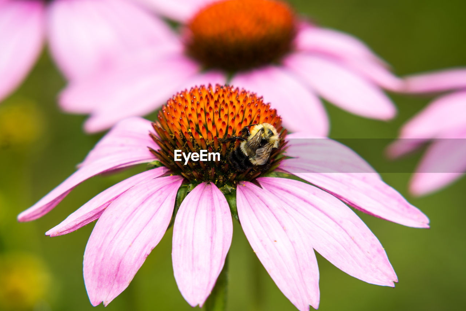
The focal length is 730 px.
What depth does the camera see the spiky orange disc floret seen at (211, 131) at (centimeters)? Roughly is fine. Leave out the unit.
18
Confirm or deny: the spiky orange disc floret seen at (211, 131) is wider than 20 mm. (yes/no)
yes
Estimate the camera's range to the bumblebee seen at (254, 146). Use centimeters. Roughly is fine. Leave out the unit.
17
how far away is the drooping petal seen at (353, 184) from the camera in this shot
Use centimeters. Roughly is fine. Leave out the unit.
18
